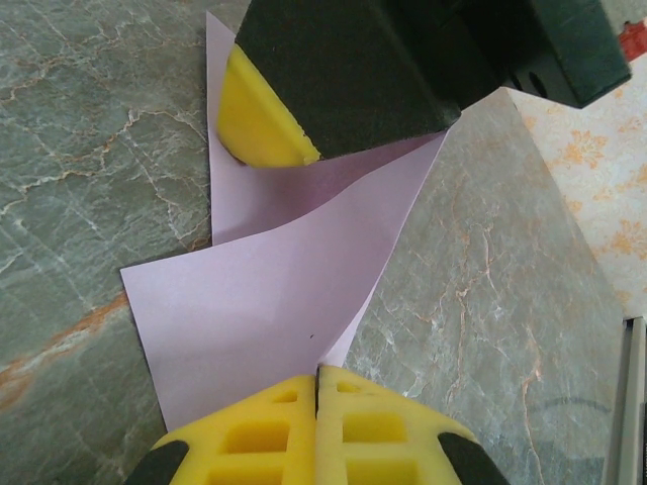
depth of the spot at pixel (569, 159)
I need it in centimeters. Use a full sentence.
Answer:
The distance between the lens and the spot at pixel (569, 159) is 56.6 cm.
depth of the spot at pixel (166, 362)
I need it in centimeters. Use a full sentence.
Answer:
The distance between the lens and the spot at pixel (166, 362) is 9.2 cm.
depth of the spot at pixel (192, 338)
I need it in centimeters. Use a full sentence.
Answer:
The distance between the lens and the spot at pixel (192, 338) is 9.8 cm.
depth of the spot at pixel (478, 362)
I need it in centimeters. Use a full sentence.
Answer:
The distance between the lens and the spot at pixel (478, 362) is 19.3 cm.
